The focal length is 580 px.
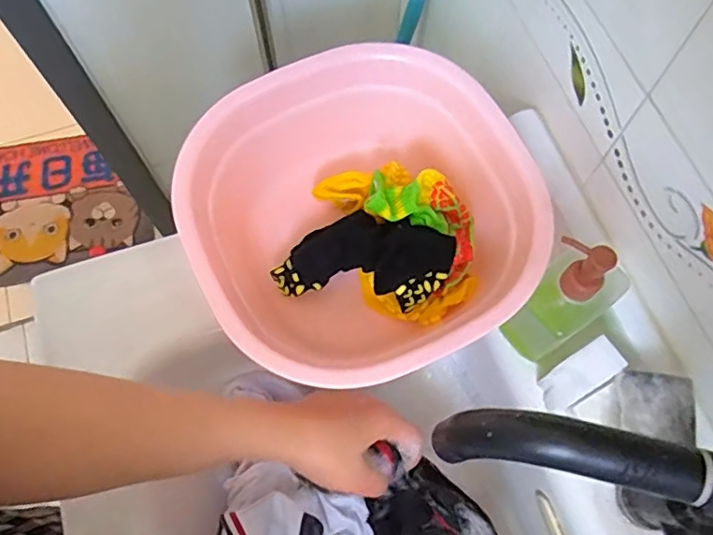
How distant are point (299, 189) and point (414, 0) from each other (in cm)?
36.3

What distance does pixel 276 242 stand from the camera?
0.560m

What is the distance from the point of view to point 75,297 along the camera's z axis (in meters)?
0.537

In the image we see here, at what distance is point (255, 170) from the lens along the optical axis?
532mm

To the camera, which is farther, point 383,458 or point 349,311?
point 349,311

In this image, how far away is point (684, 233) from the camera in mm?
419

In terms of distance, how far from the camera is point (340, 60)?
0.502m

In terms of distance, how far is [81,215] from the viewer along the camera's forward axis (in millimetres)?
1479

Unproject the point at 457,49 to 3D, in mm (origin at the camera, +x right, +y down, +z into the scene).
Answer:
(136, -294, 781)

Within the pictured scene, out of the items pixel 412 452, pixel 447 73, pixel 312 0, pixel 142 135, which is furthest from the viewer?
pixel 142 135

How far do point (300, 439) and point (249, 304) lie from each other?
0.146 metres

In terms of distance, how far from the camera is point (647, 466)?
0.784 feet

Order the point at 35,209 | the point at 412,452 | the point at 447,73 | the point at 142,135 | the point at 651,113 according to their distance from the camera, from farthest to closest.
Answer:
the point at 35,209, the point at 142,135, the point at 447,73, the point at 412,452, the point at 651,113

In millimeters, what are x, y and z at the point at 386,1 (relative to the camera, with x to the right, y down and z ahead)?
(42, -378, 824)

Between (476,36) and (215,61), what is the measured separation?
1.250 ft

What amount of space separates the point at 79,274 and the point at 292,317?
0.206 meters

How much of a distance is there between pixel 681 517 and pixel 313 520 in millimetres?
260

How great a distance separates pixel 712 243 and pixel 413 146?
0.273 m

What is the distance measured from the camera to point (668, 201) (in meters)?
0.426

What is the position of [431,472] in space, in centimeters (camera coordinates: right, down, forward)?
(6.4, 17.4, 49.3)

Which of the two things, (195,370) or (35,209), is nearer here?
(195,370)

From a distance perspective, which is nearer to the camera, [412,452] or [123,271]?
[412,452]

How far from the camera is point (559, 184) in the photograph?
549 millimetres
